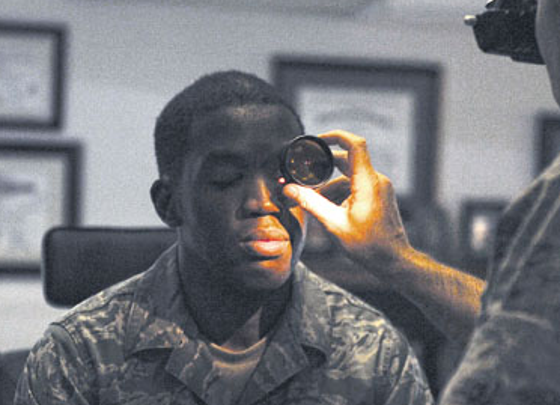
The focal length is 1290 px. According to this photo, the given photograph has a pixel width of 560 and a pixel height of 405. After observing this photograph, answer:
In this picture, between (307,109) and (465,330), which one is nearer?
(465,330)

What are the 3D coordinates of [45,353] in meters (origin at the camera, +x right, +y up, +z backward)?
(-0.29, -0.19, -1.62)

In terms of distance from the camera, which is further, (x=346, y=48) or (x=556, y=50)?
(x=346, y=48)

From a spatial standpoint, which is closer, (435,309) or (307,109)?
(435,309)

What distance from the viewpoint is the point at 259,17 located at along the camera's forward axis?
468 centimetres

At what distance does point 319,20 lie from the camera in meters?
4.73

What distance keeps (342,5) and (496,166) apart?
913 millimetres

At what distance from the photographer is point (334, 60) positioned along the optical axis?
4729mm

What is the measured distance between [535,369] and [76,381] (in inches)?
36.7

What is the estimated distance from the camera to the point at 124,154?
455 cm

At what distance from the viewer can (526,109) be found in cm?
498

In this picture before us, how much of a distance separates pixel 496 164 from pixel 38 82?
174 cm

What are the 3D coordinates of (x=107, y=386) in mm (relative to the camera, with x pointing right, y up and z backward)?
(-212, -227, -1605)

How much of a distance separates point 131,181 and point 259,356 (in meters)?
2.96

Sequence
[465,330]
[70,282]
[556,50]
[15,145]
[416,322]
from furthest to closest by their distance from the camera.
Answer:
[15,145], [416,322], [70,282], [465,330], [556,50]

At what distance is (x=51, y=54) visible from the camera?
447cm

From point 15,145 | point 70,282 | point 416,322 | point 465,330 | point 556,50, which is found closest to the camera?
point 556,50

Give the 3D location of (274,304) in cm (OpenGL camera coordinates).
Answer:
(-1, -14, -171)

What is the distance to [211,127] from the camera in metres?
1.69

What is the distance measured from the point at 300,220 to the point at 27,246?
2944mm

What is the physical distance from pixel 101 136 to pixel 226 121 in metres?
2.90

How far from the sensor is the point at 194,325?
1.66 metres

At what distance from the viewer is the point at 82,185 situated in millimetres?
4520
